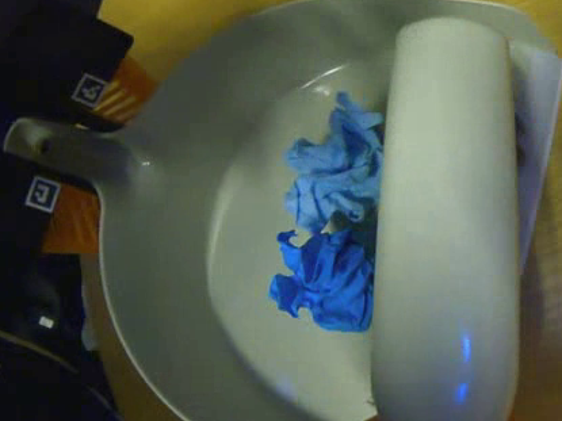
Q: How far into the scene is the surface at 462,309, counting from the camera? I need it in mm.
A: 84 mm
Q: distance camera the surface at 226,257
I need it in mm.
A: 219 mm
Q: Camera distance of the surface at 402,325? I need it in mm.
A: 90 mm
Q: The surface at 207,225 is how far from the camera? I need it in mm.
A: 227 mm
Q: Is the gap between the camera and the surface at 339,81 smaller than 100 mm?
A: No
